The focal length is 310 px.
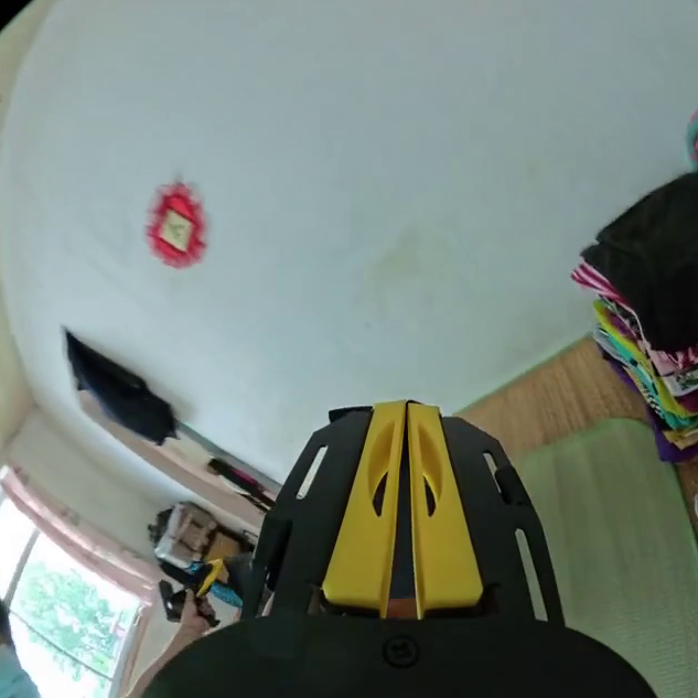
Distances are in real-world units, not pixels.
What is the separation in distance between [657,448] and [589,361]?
0.41 metres

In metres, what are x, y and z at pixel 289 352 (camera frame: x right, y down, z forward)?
(-0.243, 0.009, 1.270)

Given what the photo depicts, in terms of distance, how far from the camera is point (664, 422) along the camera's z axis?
334 millimetres

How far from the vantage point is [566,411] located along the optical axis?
70.9cm

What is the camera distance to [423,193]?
773mm

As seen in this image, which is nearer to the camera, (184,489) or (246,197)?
(246,197)

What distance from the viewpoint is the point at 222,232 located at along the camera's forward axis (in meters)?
1.03

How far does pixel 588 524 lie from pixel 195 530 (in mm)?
3764

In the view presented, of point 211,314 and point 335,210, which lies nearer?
point 335,210

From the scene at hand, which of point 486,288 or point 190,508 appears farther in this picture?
point 190,508

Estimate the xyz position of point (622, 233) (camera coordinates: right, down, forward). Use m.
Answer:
(0.502, -0.257, 0.433)

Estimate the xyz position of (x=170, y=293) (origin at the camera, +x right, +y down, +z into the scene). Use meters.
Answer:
(-0.790, -0.268, 1.282)

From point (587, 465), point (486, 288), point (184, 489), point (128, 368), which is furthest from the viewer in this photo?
point (184, 489)

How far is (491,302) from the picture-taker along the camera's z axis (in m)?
0.88

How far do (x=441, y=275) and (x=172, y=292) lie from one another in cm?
110.7

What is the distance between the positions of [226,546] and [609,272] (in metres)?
4.14

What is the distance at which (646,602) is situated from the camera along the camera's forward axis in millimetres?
232

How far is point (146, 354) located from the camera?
1.62 meters

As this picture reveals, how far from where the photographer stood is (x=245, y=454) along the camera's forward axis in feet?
6.44

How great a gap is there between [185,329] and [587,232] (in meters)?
1.57

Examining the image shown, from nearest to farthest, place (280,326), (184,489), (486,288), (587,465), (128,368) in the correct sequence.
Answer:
(587,465)
(486,288)
(280,326)
(128,368)
(184,489)

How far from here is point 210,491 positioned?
2.97 metres

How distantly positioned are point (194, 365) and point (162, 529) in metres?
2.75
